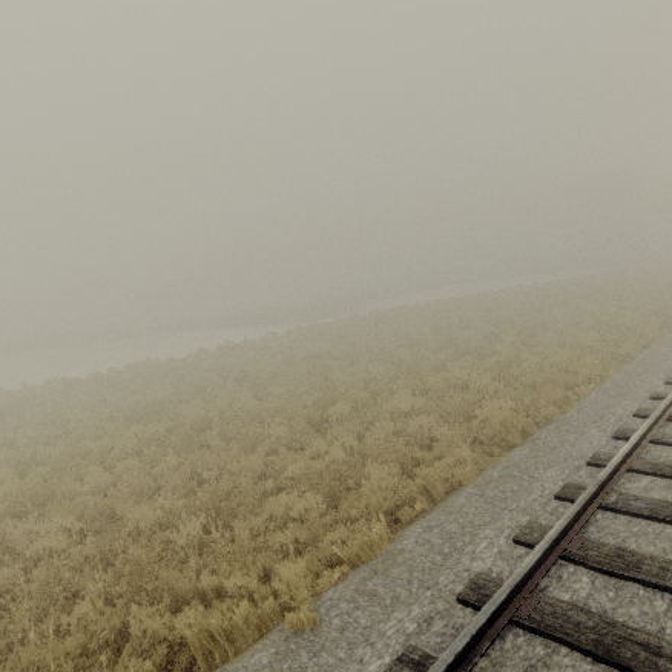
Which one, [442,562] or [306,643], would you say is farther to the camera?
[442,562]

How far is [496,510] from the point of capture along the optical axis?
21.0ft

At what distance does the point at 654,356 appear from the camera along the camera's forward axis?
484 inches

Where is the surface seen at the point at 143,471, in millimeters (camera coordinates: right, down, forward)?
(-3871, 2735, 10987)

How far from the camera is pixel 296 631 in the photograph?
503cm

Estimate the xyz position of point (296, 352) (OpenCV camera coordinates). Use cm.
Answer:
(-160, 64, 2232)

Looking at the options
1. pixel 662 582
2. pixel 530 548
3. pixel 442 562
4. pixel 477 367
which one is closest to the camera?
pixel 662 582

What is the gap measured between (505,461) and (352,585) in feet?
11.4

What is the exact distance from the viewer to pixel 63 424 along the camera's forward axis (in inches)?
635

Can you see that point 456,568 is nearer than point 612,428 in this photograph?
Yes

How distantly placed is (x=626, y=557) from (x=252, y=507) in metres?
5.59

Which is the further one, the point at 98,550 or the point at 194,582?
the point at 98,550

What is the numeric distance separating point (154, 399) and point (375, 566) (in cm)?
1310

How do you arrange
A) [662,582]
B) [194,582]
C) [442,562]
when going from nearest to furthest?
[662,582], [442,562], [194,582]

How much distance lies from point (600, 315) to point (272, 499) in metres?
18.2

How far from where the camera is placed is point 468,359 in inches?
649

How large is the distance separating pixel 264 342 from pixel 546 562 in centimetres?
2618

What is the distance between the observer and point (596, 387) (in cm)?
1118

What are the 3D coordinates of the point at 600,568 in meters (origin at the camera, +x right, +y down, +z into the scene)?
(2.53, 2.19, 4.64)

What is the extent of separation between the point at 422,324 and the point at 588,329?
10.3 metres

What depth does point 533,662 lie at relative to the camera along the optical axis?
3889 mm

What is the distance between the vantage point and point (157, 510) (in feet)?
28.3

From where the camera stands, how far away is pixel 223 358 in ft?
81.4
